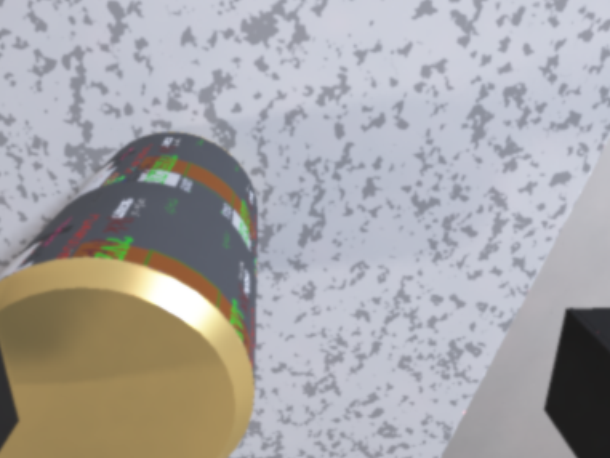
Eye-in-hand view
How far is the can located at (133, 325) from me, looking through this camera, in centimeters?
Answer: About 10.6 centimeters
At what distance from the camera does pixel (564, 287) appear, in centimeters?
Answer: About 100.6 centimeters
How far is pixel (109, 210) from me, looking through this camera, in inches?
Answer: About 5.1 inches
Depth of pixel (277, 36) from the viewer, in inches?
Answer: About 8.0 inches
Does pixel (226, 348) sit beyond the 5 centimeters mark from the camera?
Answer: Yes
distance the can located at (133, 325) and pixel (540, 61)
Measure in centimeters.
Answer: About 18.5 centimeters
